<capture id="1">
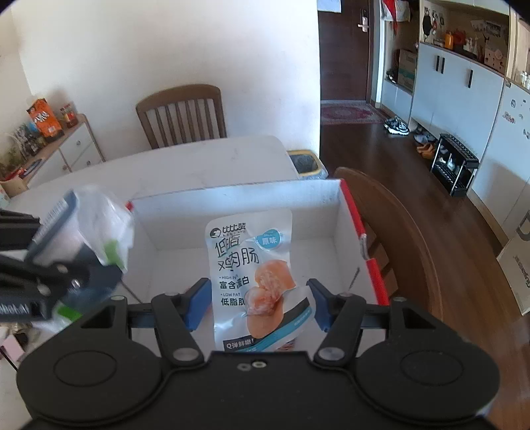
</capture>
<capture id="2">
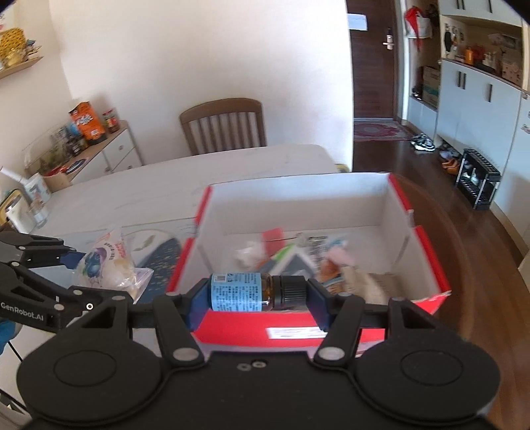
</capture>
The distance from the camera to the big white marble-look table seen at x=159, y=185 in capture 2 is 622 millimetres.
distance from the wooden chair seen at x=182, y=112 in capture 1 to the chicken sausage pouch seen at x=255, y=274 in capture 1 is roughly 1198 millimetres
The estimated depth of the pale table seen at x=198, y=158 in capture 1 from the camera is 547 millimetres.
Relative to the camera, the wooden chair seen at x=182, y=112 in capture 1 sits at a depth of 1104 millimetres.
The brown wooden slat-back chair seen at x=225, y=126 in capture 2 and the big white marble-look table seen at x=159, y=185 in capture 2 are 751 millimetres apart.
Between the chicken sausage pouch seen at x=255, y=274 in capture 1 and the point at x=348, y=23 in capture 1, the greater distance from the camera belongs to the point at x=348, y=23 in capture 1.
